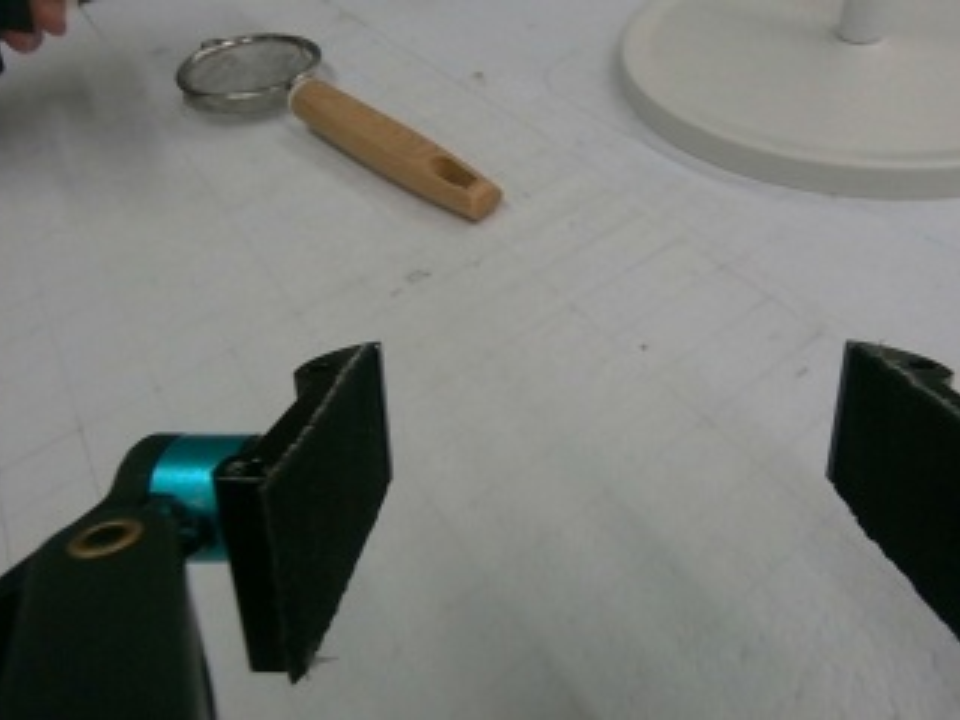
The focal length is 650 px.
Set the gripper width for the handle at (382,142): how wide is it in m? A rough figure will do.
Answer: Around 0.02 m.
